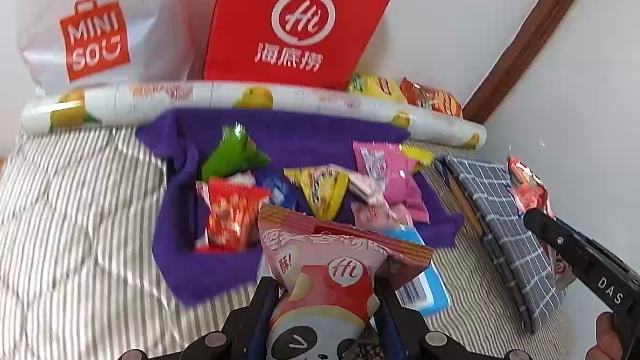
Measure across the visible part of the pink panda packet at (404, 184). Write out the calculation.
Physical size ≈ 12.2 cm
Opposite edges: (366, 142), (428, 212)
Size in pixels = sqrt((428 - 366)^2 + (212 - 142)^2) = 94 px
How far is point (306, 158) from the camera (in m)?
0.37
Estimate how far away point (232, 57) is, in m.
0.33
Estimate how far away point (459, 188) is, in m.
0.45
